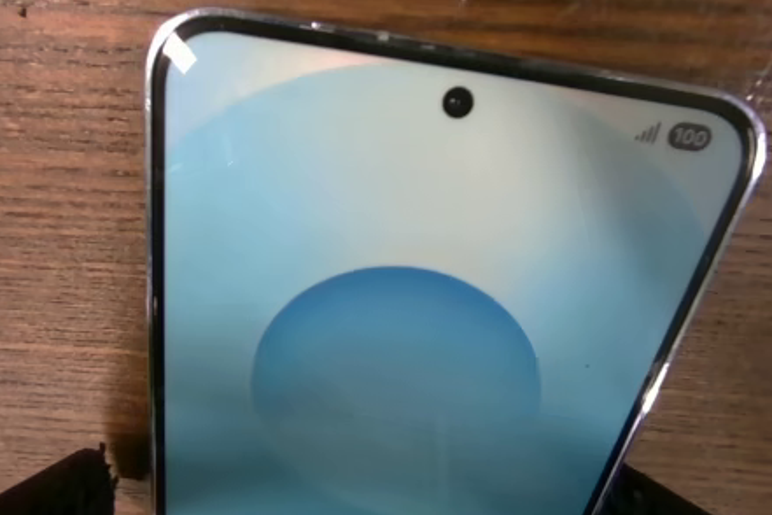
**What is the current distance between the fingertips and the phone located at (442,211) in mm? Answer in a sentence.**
The distance from the fingertips to the phone is 50 mm.

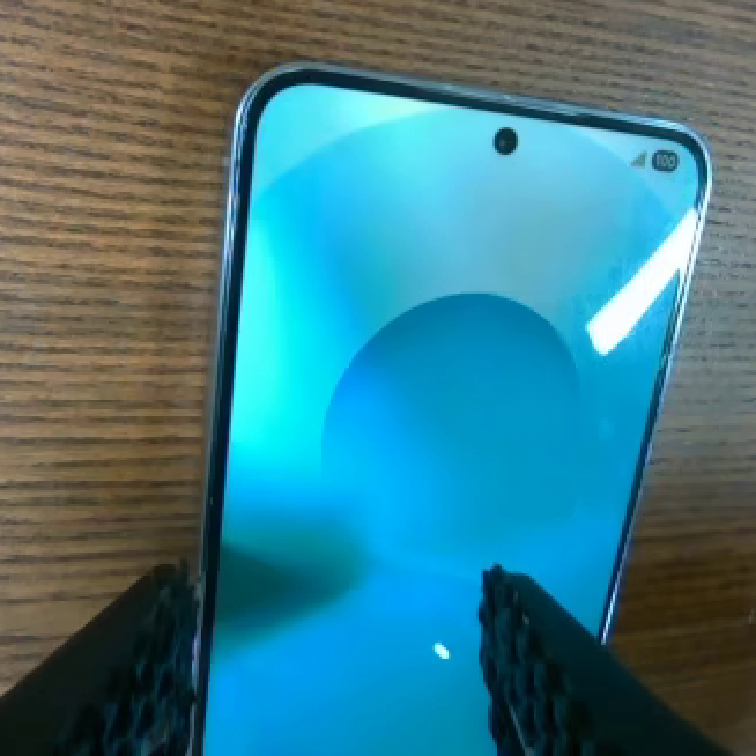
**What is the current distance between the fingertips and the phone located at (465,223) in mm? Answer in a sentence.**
The distance from the fingertips to the phone is 52 mm.

